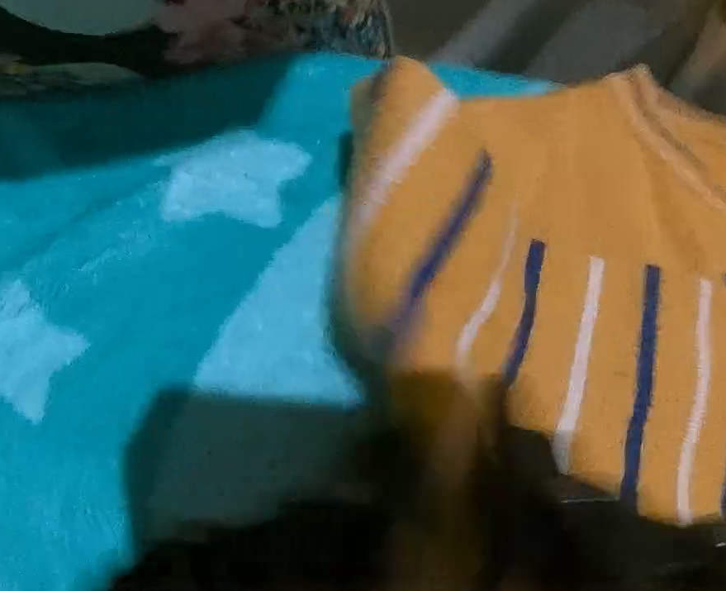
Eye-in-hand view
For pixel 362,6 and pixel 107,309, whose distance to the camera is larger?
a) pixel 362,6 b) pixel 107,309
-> a
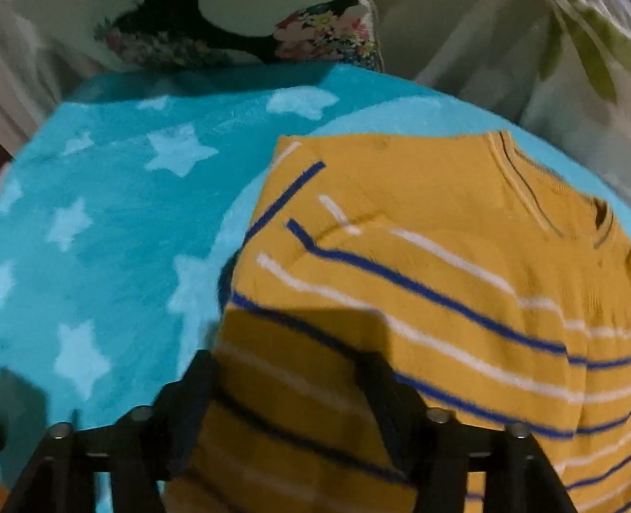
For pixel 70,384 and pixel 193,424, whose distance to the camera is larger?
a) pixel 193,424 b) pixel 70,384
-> b
